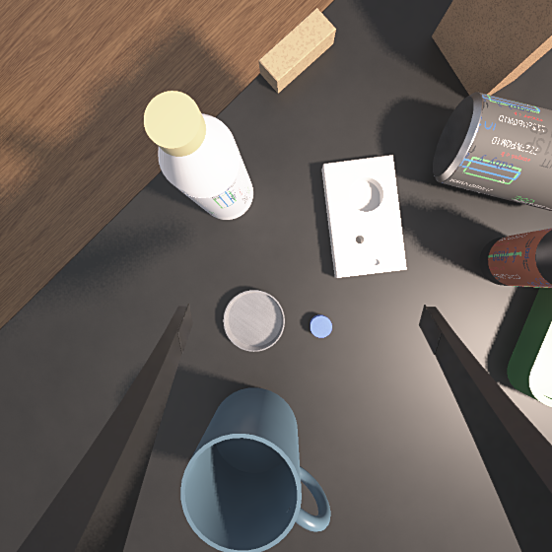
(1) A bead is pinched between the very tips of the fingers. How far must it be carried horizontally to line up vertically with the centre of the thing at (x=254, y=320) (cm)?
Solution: 5
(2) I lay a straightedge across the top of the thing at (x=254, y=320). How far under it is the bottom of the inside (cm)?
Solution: 1
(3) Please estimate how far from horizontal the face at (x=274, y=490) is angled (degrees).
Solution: 90
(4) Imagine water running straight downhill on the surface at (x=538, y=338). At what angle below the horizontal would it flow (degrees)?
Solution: 89
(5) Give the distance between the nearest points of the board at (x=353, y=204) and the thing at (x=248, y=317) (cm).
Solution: 6
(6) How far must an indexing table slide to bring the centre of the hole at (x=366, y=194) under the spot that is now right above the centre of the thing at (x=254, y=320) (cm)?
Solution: 16
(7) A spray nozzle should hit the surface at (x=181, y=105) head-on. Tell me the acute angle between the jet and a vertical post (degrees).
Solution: 0
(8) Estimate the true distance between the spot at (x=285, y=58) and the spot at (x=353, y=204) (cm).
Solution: 15
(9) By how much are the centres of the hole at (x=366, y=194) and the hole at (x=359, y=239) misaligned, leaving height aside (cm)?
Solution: 4
